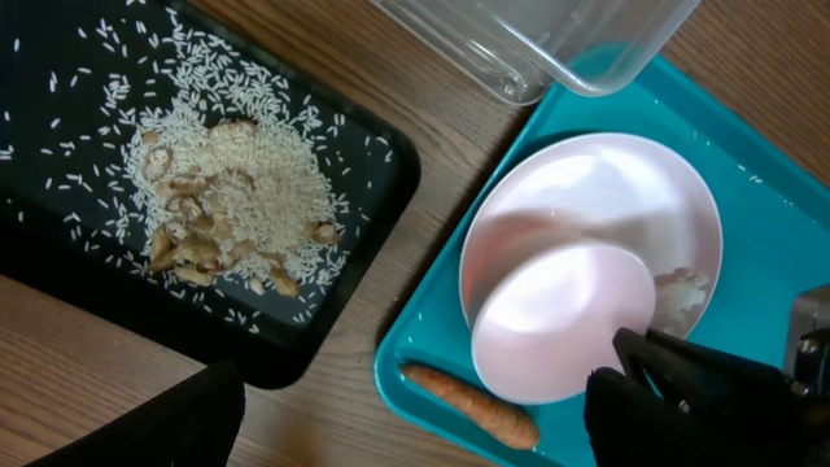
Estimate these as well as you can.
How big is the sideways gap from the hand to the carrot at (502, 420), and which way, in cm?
6.5 centimeters to the right.
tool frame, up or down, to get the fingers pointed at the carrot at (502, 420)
Down.
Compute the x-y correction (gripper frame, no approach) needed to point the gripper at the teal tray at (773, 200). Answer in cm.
26.4 centimeters to the right, 4.0 centimeters down.
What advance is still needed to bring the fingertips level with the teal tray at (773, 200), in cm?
About 21.8 centimeters.
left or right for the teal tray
Right.
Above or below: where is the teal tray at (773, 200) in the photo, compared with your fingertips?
Above.
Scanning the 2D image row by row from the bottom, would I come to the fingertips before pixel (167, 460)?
No.
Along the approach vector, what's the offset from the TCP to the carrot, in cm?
About 15.0 centimeters.
